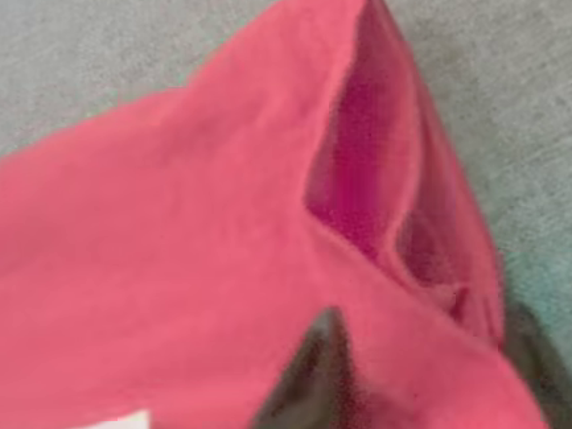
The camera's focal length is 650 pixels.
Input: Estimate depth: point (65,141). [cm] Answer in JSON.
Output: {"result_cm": 15.7}
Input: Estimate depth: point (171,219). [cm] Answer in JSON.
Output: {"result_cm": 13.4}
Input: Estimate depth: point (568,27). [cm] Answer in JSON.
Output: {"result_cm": 11.4}
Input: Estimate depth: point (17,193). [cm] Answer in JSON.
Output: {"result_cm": 15.3}
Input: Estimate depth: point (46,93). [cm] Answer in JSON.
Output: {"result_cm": 18.4}
